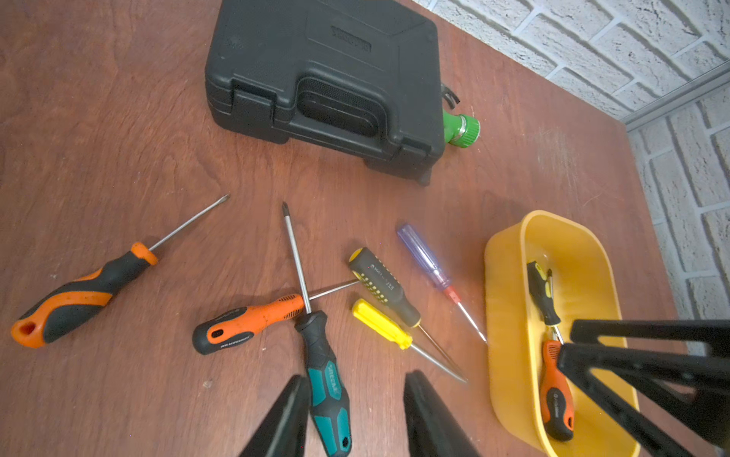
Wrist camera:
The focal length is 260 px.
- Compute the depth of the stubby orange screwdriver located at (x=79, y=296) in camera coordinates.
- Roughly 16.8cm from the viewpoint.
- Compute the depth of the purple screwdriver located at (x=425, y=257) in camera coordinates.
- Roughly 29.0cm from the viewpoint.
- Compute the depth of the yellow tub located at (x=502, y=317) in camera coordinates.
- Roughly 29.0cm from the viewpoint.
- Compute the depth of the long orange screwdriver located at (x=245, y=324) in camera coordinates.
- Roughly 20.0cm from the viewpoint.
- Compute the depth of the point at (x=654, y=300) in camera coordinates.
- Roughly 47.3cm from the viewpoint.
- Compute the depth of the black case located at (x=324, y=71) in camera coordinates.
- Roughly 23.7cm from the viewpoint.
